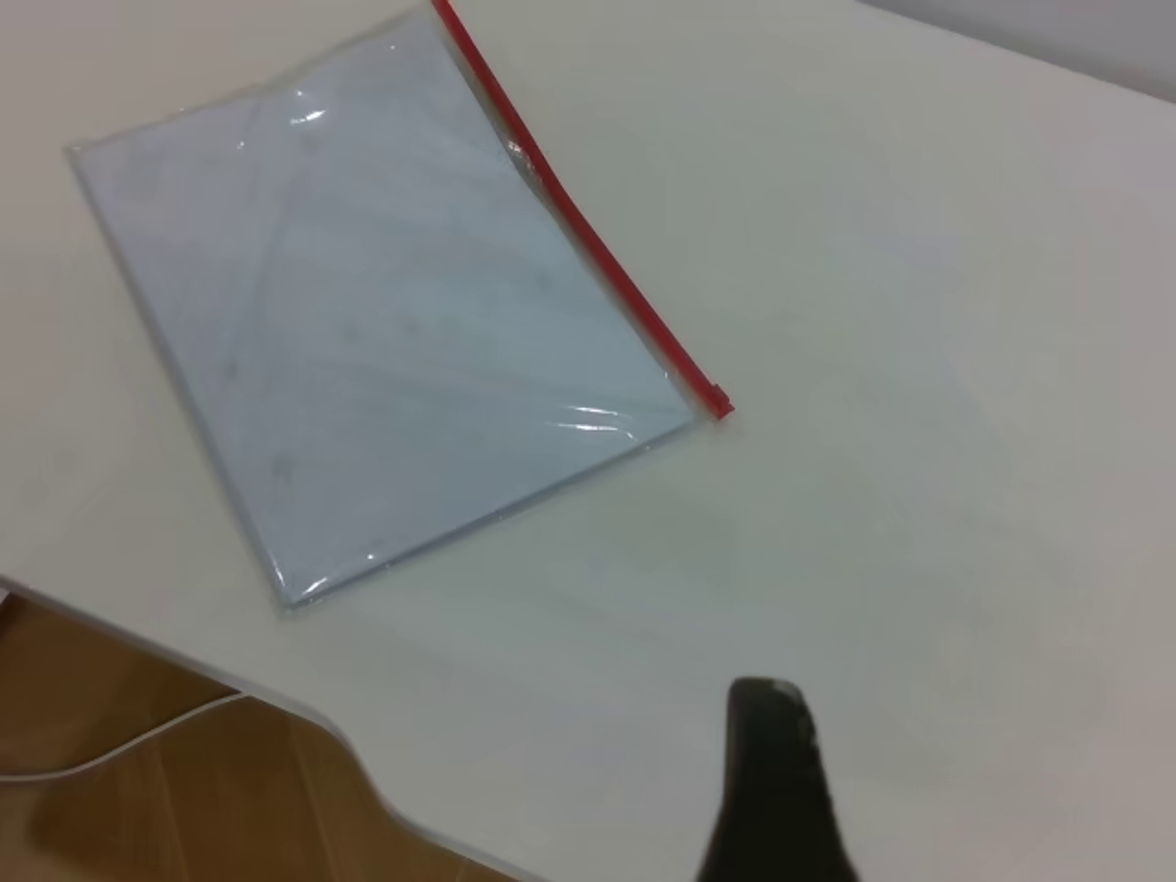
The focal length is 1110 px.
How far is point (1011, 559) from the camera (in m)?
0.528
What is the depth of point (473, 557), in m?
0.510
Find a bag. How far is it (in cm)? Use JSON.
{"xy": [388, 296], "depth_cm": 58.2}
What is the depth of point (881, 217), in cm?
63.5
